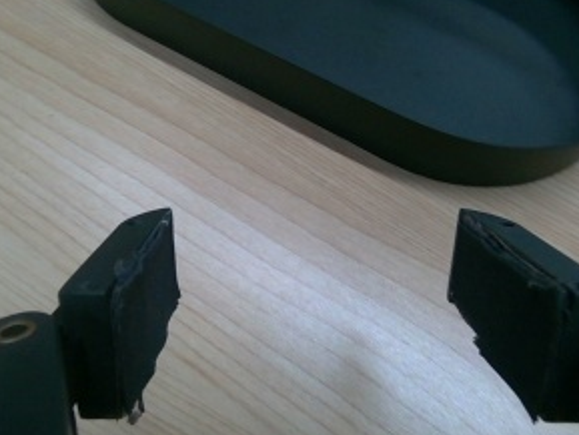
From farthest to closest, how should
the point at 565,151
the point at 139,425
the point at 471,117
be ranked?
1. the point at 471,117
2. the point at 565,151
3. the point at 139,425

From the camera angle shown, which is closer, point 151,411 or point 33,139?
point 151,411

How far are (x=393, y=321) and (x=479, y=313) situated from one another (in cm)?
7.3

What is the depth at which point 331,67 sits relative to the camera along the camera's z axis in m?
0.208

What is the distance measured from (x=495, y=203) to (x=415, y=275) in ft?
0.159

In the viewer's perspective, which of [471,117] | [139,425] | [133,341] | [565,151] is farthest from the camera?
[471,117]

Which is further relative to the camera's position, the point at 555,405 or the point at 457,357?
the point at 457,357

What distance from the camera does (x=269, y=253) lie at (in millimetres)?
169

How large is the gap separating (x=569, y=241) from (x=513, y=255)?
4.67 inches

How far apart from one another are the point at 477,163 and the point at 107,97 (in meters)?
0.163

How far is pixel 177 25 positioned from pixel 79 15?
0.066 m

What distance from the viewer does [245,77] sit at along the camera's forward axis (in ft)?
0.642

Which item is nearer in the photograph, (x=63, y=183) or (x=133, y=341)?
(x=133, y=341)

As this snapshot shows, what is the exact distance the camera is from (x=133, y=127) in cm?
19.1

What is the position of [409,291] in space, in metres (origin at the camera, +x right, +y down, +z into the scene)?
(0.045, 0.028, 0.165)

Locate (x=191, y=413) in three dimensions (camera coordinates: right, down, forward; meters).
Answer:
(-0.033, 0.065, 0.144)

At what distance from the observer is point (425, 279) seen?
167 mm

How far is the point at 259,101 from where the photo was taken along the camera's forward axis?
0.199 metres

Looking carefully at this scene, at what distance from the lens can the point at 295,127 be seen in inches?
7.63

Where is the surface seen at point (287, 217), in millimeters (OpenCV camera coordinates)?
(-1, 0, 175)

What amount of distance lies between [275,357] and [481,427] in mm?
72

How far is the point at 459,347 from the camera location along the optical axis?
0.515 ft

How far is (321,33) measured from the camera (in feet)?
0.713
